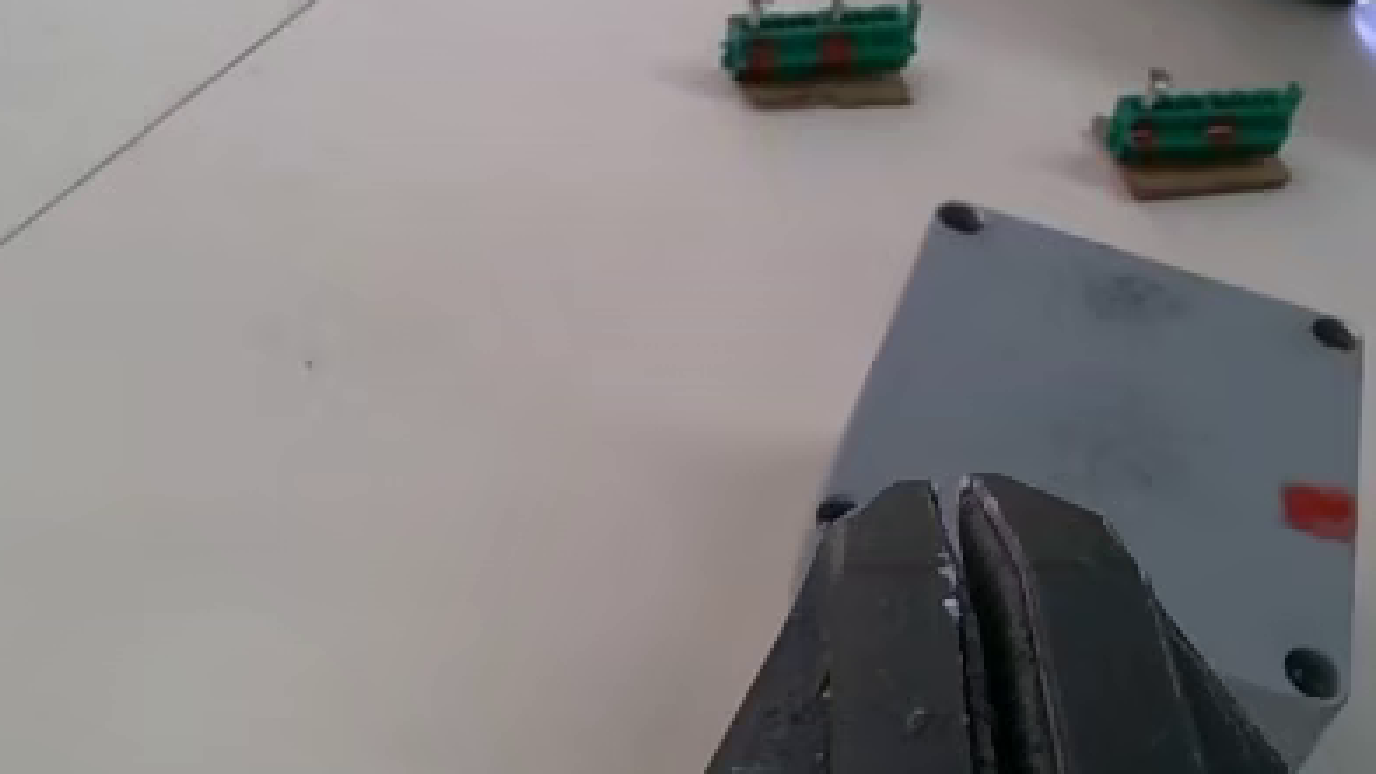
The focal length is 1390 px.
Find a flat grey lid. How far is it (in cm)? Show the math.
Position in the image: (1132, 394)
Edges: (876, 357), (1355, 556)
Span in the image = √((1355 − 876)² + (556 − 357)²) = 519 px
Actual span ≈ 7.2 cm
Distance from the camera = focal length × actual span / span in the image = 1390 × 7.2 / 519 = 19.3 cm
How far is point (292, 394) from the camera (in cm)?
26.0
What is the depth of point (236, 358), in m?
0.264
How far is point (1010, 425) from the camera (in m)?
0.194
